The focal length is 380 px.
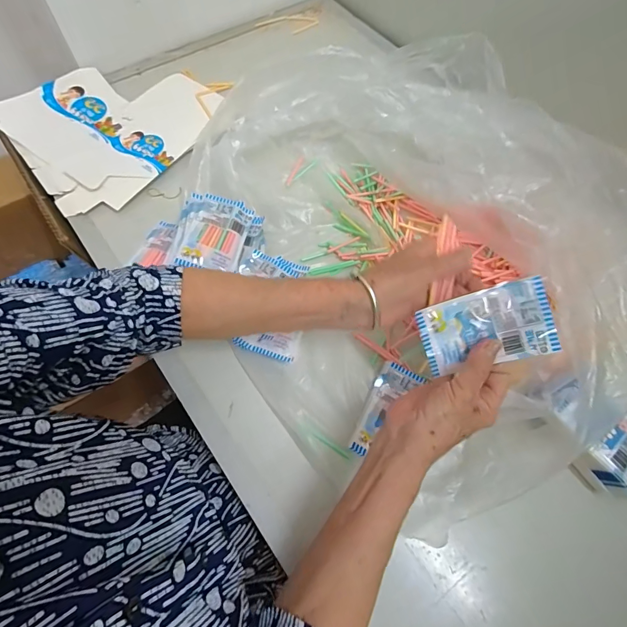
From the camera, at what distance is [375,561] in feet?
0.92

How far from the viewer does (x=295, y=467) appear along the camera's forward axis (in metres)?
0.39

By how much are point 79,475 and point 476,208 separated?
46.6 centimetres

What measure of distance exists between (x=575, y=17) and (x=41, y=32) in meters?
1.00

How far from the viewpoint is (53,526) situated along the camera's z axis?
20.1 centimetres

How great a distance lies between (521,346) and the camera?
0.32 metres

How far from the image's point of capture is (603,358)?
13.48 inches

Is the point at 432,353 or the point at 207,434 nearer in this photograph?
the point at 432,353

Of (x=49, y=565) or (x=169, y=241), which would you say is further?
(x=169, y=241)

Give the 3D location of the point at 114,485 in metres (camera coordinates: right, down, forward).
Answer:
(-0.132, 0.114, 0.251)

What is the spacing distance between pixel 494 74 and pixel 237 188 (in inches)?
13.28

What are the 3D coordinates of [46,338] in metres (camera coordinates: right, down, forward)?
(-0.173, 0.016, 0.244)

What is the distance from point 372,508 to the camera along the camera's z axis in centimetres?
29.3

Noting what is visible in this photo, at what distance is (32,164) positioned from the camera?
0.53m

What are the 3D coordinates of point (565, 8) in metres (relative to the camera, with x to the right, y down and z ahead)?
(0.383, -0.465, 0.580)

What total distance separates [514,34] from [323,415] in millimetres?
681

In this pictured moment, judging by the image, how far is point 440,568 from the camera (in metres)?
0.36

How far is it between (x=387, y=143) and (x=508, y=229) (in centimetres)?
19.9

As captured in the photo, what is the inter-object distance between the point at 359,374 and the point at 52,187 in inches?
19.18

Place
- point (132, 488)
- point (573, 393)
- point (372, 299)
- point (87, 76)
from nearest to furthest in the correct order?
1. point (132, 488)
2. point (372, 299)
3. point (573, 393)
4. point (87, 76)

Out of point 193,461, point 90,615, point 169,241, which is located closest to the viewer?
point 90,615

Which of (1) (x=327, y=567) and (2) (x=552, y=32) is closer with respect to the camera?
(1) (x=327, y=567)

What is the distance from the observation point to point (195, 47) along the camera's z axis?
68.4 centimetres
